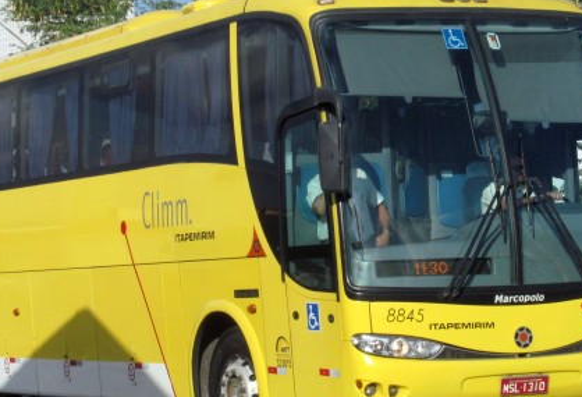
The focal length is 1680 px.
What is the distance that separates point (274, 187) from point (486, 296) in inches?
73.1

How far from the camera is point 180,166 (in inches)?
553

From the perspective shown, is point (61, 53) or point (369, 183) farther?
point (61, 53)

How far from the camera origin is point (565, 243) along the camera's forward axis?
12261 mm

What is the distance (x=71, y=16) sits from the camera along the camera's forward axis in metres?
36.1

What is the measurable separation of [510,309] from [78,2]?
25.5m

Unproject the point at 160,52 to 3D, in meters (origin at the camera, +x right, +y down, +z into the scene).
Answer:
(-1.14, -1.28, 14.62)

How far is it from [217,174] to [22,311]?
14.8 ft

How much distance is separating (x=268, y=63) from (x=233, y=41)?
57 centimetres

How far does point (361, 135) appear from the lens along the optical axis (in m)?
12.0

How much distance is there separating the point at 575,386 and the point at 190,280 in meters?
3.44

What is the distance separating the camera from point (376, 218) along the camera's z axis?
466 inches

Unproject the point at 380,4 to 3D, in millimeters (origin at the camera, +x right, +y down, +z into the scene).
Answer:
(671, -1447, 12566)

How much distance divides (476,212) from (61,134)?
5.60 m

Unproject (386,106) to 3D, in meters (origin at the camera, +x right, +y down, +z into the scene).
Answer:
(0.69, -0.66, 12.09)

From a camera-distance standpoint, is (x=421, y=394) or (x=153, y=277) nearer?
(x=421, y=394)

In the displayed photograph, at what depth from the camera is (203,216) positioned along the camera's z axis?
13641mm

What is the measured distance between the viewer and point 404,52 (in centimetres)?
1237

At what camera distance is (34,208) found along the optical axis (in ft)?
54.9

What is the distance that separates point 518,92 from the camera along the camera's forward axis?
12.5 m
